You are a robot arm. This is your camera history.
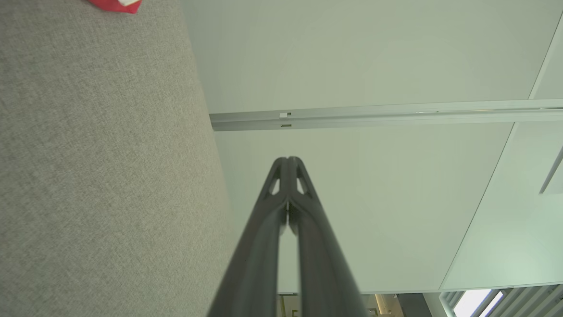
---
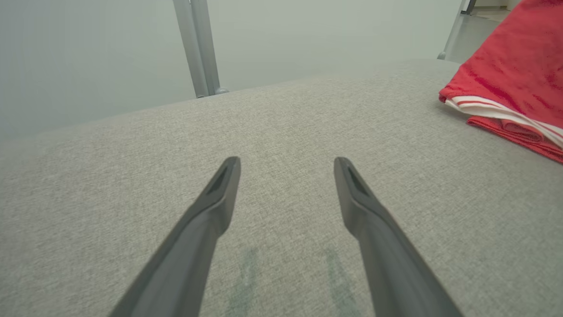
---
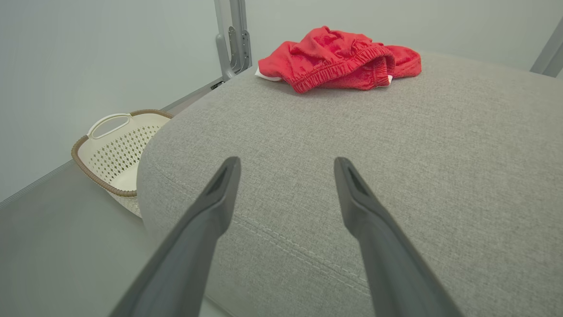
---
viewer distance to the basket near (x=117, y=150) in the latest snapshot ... 57.8 centimetres
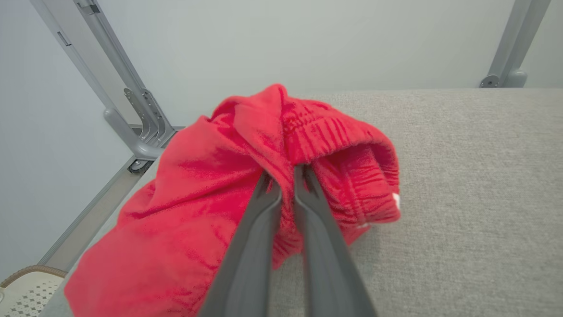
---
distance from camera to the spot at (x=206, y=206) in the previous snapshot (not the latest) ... 8.1 centimetres
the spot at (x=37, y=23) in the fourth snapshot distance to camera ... 43.9 centimetres
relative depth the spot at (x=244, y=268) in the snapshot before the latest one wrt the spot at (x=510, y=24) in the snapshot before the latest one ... -31.7 centimetres
